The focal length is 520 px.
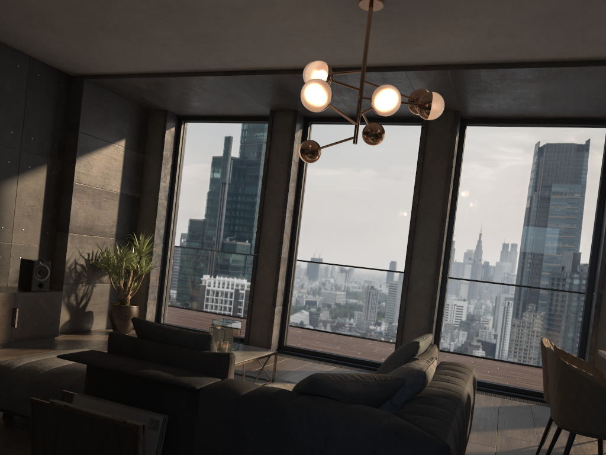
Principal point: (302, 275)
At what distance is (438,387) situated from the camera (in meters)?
2.89

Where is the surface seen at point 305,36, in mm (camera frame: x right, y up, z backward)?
(17, 1993, -4363)

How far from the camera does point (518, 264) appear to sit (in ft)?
18.8

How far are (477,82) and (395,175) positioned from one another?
1.61 m

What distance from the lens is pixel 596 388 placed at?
9.58 feet

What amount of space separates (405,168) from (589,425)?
3.88m

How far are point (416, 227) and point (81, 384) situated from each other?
13.1 ft

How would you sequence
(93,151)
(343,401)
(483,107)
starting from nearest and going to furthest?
1. (343,401)
2. (483,107)
3. (93,151)

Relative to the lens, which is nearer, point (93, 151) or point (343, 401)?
point (343, 401)

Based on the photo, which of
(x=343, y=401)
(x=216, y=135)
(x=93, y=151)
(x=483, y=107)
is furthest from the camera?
(x=216, y=135)

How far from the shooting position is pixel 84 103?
6.17 m

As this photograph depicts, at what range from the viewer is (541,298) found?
5.63 m

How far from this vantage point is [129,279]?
6.72m

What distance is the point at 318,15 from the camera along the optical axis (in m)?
3.96

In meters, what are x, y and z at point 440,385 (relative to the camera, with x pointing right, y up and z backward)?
(0.76, -0.61, -2.90)

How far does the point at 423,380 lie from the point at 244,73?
3983 millimetres

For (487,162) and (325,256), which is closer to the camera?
(487,162)

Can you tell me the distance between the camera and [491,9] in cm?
359

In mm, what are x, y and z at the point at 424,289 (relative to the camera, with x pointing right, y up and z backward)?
(1350, -155, -5828)

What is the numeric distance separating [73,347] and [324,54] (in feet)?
12.8

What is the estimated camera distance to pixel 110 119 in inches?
259

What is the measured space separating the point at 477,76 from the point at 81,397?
4122 millimetres

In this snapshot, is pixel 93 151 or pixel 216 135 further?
pixel 216 135
